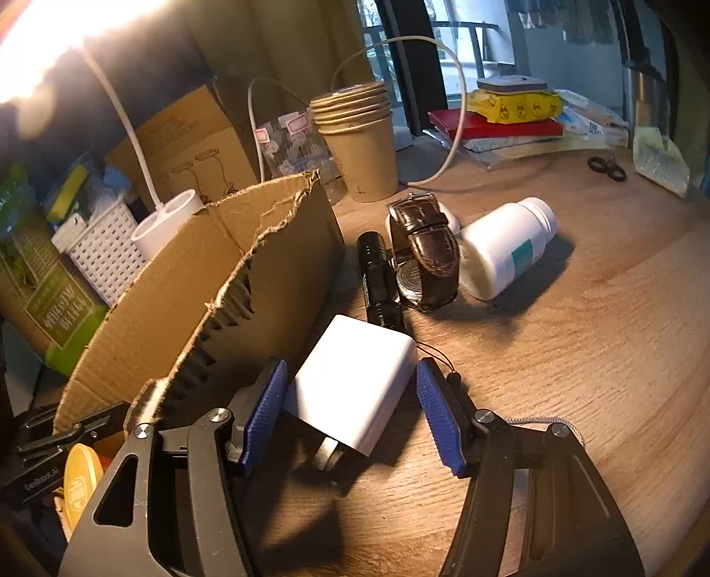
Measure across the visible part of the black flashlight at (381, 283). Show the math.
True span ≈ 2.1 cm
Endpoints: (362, 288), (396, 280)
Span in the image = √((396 − 362)² + (288 − 280)²) = 35 px
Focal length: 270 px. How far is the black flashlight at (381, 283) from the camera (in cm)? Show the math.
Depth = focal length × true span ÷ span in the image = 270 × 2.1 ÷ 35 = 16.2 cm
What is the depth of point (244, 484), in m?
0.112
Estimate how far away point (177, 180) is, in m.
0.253
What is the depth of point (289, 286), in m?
0.141
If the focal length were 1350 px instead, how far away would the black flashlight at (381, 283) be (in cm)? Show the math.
Depth = focal length × true span ÷ span in the image = 1350 × 2.1 ÷ 35 = 81.0 cm
